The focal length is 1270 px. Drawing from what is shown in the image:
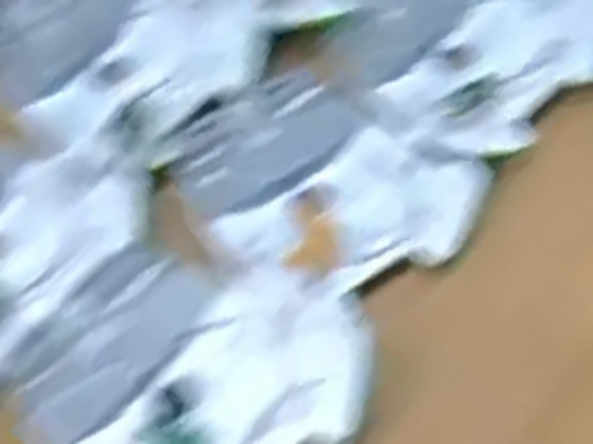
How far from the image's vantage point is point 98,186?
1.623 feet

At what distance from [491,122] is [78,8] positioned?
0.186m

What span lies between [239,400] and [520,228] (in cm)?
13.7

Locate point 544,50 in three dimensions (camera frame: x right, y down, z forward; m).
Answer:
(0.105, -0.073, 0.535)

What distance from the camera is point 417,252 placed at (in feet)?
1.584

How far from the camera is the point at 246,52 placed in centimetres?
52.7

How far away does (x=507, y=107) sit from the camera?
514mm

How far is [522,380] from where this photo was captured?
46.0cm

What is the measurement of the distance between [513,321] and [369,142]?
0.313 feet

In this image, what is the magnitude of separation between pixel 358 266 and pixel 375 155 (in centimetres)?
5.1

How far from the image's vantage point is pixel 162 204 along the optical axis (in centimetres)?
50.4

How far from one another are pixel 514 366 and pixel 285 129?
0.445ft

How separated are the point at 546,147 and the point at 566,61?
41mm

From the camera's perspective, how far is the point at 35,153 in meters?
0.515

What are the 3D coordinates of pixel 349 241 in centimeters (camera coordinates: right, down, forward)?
(2.1, 0.7, 48.7)

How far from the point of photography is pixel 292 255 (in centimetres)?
48.3

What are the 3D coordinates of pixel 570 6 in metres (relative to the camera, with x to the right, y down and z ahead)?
(0.116, -0.091, 0.533)

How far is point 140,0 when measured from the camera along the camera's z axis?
1.823 ft
